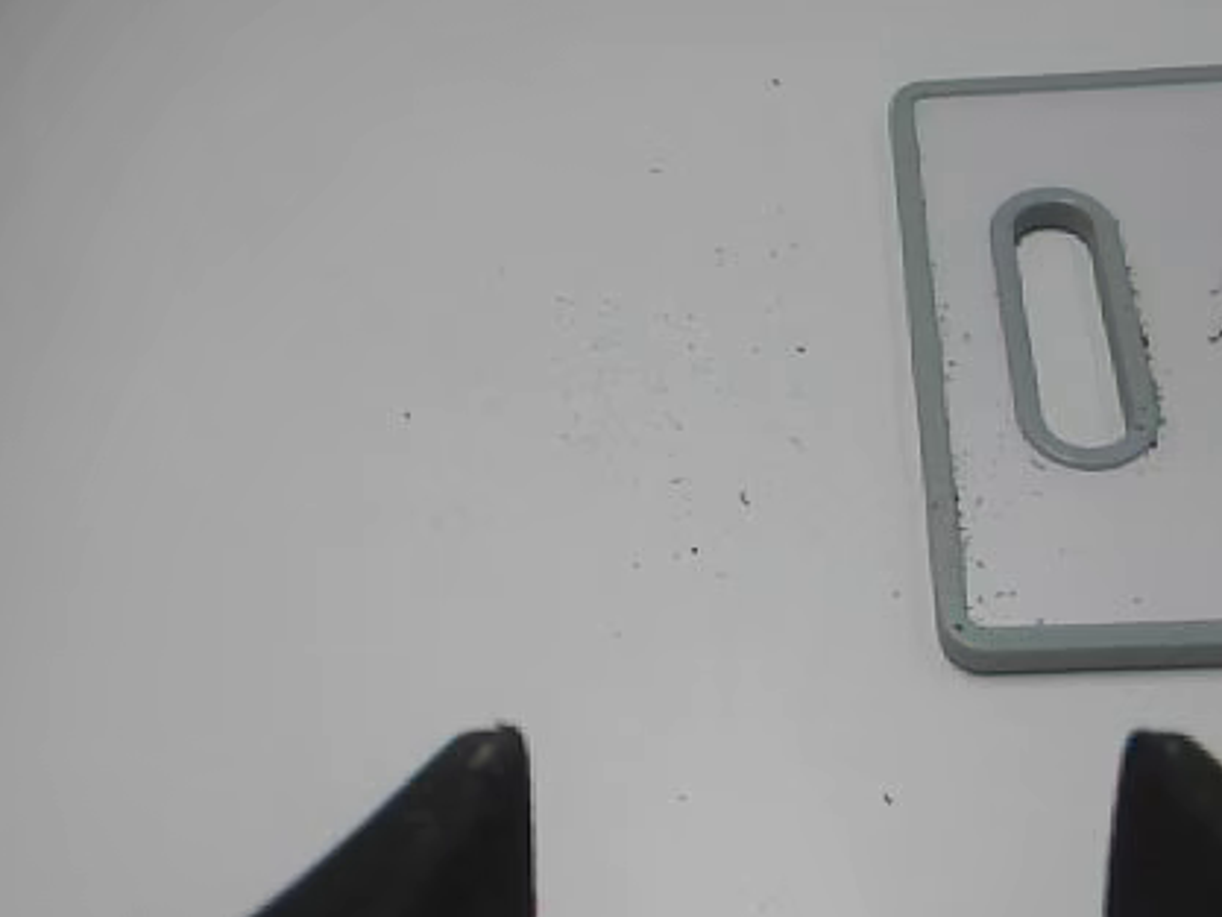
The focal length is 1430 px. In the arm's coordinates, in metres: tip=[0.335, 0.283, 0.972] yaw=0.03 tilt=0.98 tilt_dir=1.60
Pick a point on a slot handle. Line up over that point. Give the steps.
Slot handle: pixel (1074, 323)
Where the gripper would land: below the image
Error right in the image ≈ 0.081 m
Error up in the image ≈ 0.238 m
Image right, in the arm's axes = (cos(yaw), sin(yaw)) = (cos(0.03), sin(0.03)) = (1.000, 0.030)
Image up, in the arm's axes = (-sin(yaw), cos(yaw)) = (-0.030, 1.000)
Move = error right × image right + error up × image up = 0.081 × (1.000, 0.030) + 0.238 × (-0.030, 1.000) = (0.074, 0.240) m
Goal = tip + move = (0.335, 0.283) + (0.074, 0.240) = (0.409, 0.523) m
Length of the move = √(0.074² + 0.240²) = 0.251 m
Lined up to begin with (within 0.02 m)? 0.251 ≥ 0.02, so no
